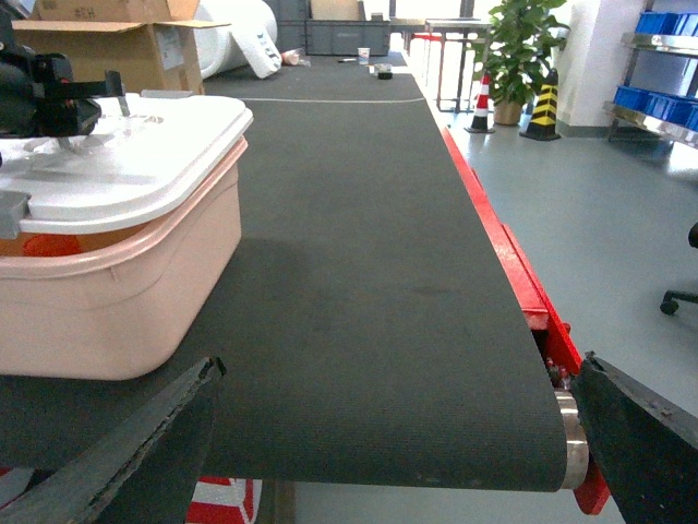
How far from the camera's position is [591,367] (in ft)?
0.308

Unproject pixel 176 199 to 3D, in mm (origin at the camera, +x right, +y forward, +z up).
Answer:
(-136, 329, 54)

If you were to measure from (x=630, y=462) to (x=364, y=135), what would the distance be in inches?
43.63

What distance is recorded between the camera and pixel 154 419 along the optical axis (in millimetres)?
79

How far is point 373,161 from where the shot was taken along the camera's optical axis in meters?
0.946

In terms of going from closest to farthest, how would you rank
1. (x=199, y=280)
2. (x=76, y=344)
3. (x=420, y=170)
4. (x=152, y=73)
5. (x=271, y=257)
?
(x=76, y=344) < (x=199, y=280) < (x=271, y=257) < (x=420, y=170) < (x=152, y=73)

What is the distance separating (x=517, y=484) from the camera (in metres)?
0.353

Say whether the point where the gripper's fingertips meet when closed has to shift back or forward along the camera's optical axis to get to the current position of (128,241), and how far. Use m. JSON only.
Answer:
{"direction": "forward", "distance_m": 0.205}

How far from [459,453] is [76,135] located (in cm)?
39.8

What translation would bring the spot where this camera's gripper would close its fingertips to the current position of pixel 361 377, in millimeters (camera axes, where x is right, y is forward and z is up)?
(-5, 300, -74)

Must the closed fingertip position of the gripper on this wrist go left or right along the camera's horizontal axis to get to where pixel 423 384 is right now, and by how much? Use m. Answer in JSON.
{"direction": "right", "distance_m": 0.051}

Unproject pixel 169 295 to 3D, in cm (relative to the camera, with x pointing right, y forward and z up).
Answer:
(-16.1, 37.6, -2.1)

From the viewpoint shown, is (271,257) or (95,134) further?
(271,257)

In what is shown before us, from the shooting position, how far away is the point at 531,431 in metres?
0.359

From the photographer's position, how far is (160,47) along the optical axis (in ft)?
3.828

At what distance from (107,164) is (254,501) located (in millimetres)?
886

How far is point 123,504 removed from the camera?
2.73 inches

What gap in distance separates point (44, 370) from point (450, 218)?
554mm

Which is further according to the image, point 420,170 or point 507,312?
point 420,170

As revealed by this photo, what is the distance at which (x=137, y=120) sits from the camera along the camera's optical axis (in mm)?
444

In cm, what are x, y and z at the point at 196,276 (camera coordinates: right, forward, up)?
(-15.9, 43.5, -0.6)

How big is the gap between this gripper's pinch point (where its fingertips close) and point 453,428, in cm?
29.2

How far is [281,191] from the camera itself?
793 millimetres

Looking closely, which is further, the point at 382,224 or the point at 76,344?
the point at 382,224

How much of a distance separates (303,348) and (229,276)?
167mm

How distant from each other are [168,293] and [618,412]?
0.361 metres

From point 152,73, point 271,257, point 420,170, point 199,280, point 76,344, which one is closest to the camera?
point 76,344
